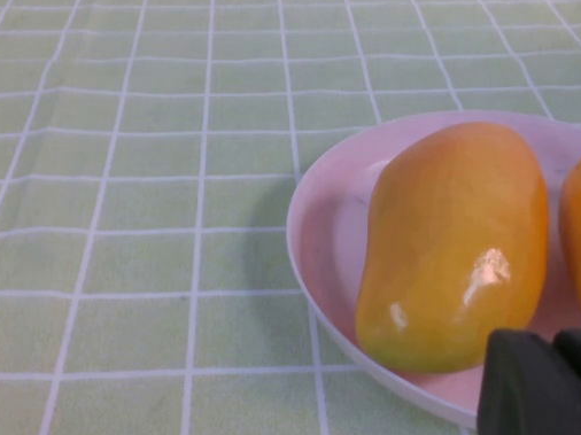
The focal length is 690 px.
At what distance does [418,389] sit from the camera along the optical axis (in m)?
0.232

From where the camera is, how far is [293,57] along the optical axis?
454mm

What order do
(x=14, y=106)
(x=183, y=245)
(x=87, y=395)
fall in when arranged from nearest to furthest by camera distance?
(x=87, y=395), (x=183, y=245), (x=14, y=106)

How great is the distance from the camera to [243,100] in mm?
414

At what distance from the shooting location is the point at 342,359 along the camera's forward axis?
0.879 feet

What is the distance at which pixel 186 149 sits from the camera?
375mm

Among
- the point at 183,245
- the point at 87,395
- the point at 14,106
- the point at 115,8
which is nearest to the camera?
the point at 87,395

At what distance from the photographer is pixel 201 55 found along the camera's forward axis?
17.88 inches

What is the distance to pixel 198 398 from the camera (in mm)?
254

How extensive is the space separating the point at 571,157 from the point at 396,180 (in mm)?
131

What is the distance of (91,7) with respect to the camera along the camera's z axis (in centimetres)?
50.7

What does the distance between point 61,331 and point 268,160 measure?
143 millimetres

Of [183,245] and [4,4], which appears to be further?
[4,4]

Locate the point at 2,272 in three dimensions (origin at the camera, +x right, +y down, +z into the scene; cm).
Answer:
(-12.6, 2.4, 30.2)

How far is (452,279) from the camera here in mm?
227

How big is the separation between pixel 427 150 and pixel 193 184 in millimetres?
131

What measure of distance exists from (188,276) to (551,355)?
218 millimetres

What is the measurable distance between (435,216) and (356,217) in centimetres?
8.8

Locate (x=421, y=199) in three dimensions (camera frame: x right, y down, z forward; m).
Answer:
(0.047, -0.007, 0.250)

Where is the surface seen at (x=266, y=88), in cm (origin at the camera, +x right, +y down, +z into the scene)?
(-1.4, -7.8, 42.3)

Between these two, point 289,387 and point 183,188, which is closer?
point 289,387

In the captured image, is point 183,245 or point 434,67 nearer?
point 183,245
